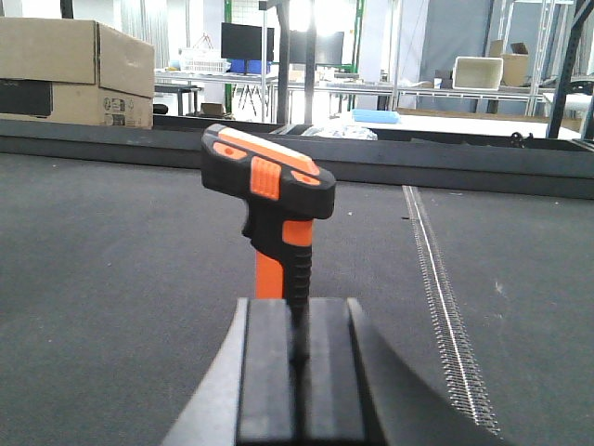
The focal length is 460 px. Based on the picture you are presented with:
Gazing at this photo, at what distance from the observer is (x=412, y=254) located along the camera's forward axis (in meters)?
0.60

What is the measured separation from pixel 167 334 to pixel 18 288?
0.19 m

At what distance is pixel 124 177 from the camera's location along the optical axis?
0.91 m

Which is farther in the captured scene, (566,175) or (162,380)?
(566,175)

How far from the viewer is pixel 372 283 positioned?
0.51 metres

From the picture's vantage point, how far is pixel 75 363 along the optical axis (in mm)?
364

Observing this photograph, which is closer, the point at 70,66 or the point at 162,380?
the point at 162,380

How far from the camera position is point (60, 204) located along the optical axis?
0.73 m

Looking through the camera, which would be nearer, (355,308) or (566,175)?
(355,308)

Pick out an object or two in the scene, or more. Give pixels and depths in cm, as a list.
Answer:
- pale stitched strip (445, 307): 47.1 cm

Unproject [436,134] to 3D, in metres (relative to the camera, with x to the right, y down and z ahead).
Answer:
(0.587, -0.308, 1.925)

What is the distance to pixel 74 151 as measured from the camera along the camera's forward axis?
1029mm

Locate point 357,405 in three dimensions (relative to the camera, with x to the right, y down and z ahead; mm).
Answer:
(11, 36, 84)

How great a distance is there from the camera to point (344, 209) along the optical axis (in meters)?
0.76

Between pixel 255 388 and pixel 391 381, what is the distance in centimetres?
2.5

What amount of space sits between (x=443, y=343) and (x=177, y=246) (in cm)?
34.3

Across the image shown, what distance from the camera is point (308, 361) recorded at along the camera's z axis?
0.09 m

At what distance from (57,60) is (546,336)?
103.8 centimetres
